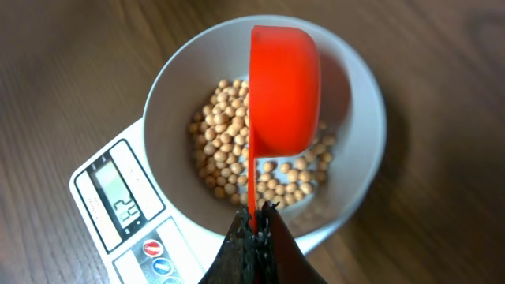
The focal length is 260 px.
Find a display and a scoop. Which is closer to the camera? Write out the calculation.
Display: pixel (107, 177), depth ≈ 19.8 cm
Scoop: pixel (285, 71), depth ≈ 9.9 cm
Comparison: 9.9 < 19.8
Closer: scoop
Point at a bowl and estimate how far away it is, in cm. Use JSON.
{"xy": [211, 59], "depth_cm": 15.6}
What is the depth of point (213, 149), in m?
0.161
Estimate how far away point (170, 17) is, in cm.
26.0
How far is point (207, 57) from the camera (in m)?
0.154
